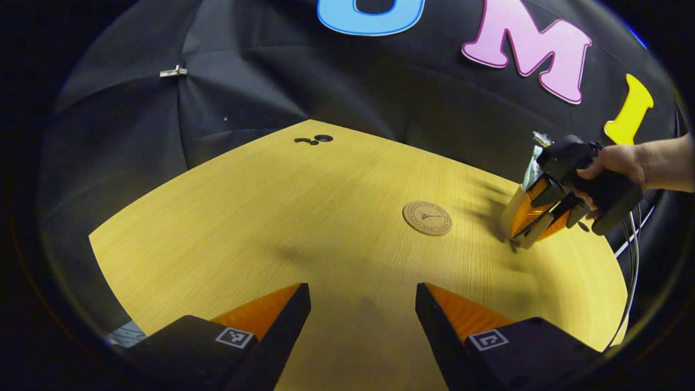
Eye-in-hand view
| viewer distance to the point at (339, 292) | 22.3 centimeters |
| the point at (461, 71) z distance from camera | 40.5 centimeters |
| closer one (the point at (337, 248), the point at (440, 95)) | the point at (337, 248) |
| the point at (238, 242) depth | 26.1 centimeters |
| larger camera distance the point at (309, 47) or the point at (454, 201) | the point at (309, 47) |
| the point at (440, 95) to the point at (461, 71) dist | 9.8 centimeters |
